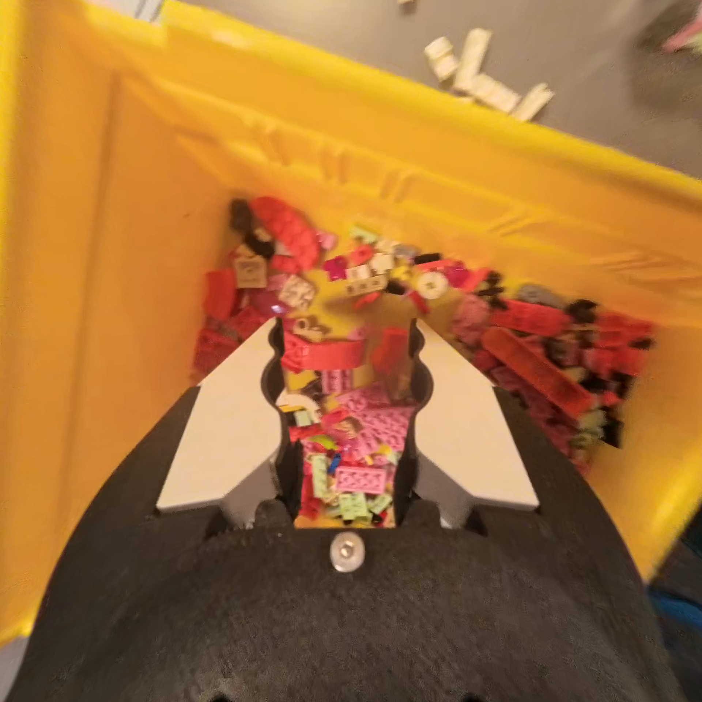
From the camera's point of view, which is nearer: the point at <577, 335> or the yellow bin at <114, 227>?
The yellow bin at <114, 227>.
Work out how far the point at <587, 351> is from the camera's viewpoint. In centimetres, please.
17.3 centimetres.
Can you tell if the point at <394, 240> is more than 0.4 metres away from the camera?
No.
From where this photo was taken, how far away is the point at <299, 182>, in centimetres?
12.8 centimetres.
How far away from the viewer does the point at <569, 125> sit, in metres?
0.158 metres.
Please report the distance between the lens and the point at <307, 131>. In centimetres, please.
9.0 centimetres.
